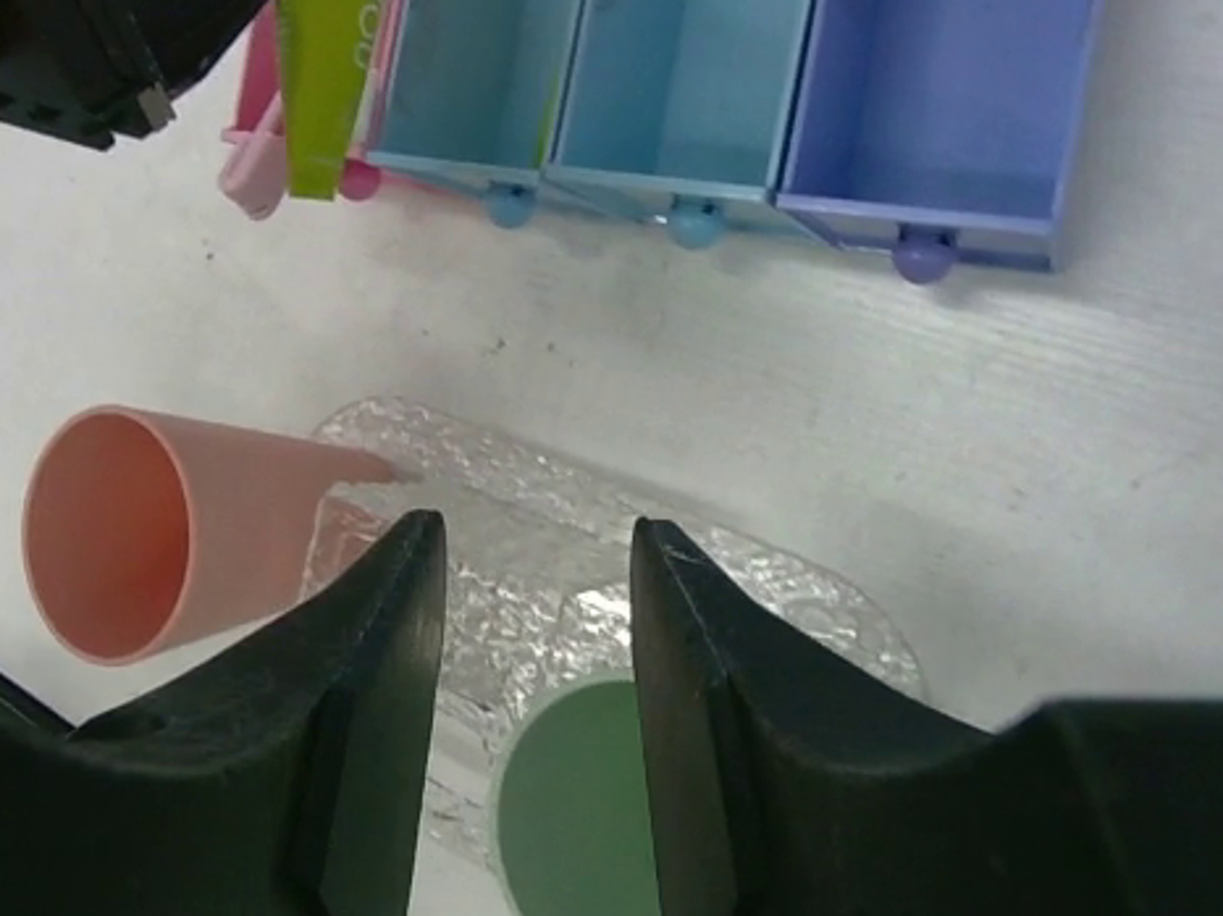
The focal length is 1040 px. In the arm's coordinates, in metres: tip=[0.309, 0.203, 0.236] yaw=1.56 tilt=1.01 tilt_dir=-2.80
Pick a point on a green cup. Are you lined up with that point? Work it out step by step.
Green cup: pixel (573, 822)
Going straight down, the gripper lands at: (872, 498)
Error right in the picture ≈ -0.061 m
Error up in the picture ≈ -0.090 m
Picture right, in the arm's axes = (cos(yaw), sin(yaw)) = (cos(1.56), sin(1.56)) = (0.011, 1.000)
Picture up, in the arm's axes = (-sin(yaw), cos(yaw)) = (-1.000, 0.011)
Move = error right × picture right + error up × picture up = -0.061 × (0.011, 1.000) + (-0.090) × (-1.000, 0.011) = (0.089, -0.062) m
Target = tip + move = (0.309, 0.203) + (0.089, -0.062) = (0.398, 0.141) m
Distance to move = √(0.089² + (-0.062)²) = 0.108 m
Lined up (within 0.02 m)? 0.108 ≥ 0.02, so no
